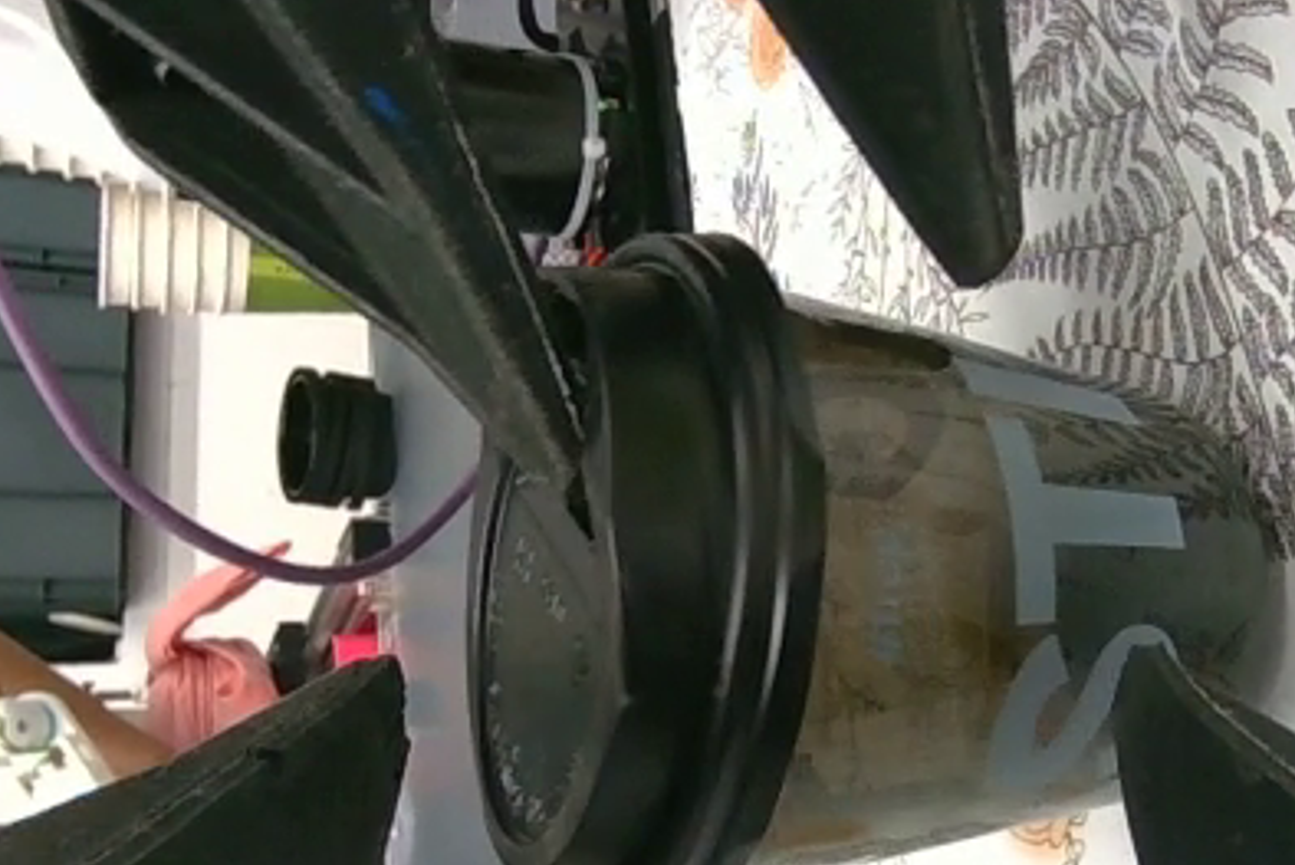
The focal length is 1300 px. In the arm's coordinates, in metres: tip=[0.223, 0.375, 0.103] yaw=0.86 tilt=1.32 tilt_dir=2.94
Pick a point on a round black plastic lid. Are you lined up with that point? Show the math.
Round black plastic lid: pixel (626, 587)
Where the gripper would land if lowered straight down: (761, 683)
Gap right in the image ≈ 0.012 m (measured in the arm's xy plane; from this camera angle, the point appears left of the landing spot)
Gap up in the image ≈ 0.009 m
Image right, in the arm's axes = (cos(yaw), sin(yaw)) = (cos(0.86), sin(0.86)) = (0.652, 0.758)
Image up, in the arm's axes = (-sin(yaw), cos(yaw)) = (-0.758, 0.652)
Move = gap right × image right + gap up × image up = 0.012 × (0.652, 0.758) + 0.009 × (-0.758, 0.652) = (0.001, 0.015) m
Goal = tip + move = (0.223, 0.375) + (0.001, 0.015) = (0.224, 0.390) m
Distance to move = √(0.001² + 0.015²) = 0.015 m
Lined up (within 0.02 m)? 0.015 < 0.02, so yes
